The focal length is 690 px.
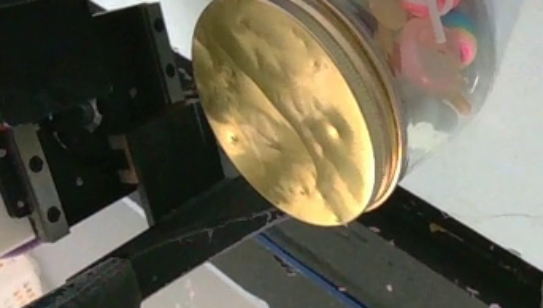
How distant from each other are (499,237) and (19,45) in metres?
0.189

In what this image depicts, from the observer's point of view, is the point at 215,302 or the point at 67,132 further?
the point at 215,302

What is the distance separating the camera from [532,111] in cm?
22.5

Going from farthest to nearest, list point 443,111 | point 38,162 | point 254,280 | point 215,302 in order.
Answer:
point 215,302, point 254,280, point 38,162, point 443,111

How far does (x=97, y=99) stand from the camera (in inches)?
11.23

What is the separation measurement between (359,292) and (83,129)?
0.162 metres

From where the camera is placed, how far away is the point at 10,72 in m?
0.241

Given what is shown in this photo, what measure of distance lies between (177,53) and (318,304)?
0.516 feet

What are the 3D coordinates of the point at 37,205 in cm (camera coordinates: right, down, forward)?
(-8.4, 1.9, 25.6)

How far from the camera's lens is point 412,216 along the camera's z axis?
0.306m

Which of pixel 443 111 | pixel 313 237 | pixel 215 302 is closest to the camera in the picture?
pixel 443 111

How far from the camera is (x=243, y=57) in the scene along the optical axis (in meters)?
0.218

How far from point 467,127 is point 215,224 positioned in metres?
0.104

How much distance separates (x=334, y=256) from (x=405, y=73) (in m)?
0.169

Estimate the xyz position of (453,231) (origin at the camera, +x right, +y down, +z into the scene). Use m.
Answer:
(0.080, 0.034, 0.293)

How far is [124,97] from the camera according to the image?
297 millimetres

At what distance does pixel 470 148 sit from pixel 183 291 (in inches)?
12.74

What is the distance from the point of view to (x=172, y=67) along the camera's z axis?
0.311 m

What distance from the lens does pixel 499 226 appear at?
0.260 m

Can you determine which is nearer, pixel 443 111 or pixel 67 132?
pixel 443 111

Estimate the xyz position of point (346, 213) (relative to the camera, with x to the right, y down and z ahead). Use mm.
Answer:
(25, 19, 217)

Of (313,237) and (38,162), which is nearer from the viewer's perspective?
(38,162)

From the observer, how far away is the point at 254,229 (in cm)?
27.6
